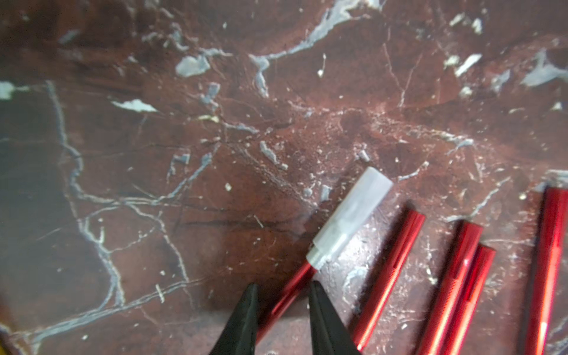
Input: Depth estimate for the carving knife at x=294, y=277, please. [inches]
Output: I'd say 3.8 inches.
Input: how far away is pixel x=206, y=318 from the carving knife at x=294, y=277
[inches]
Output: Approximately 1.9 inches.
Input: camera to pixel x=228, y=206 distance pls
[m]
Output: Estimated at 0.090 meters.
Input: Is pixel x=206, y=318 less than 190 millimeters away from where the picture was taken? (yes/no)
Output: Yes.
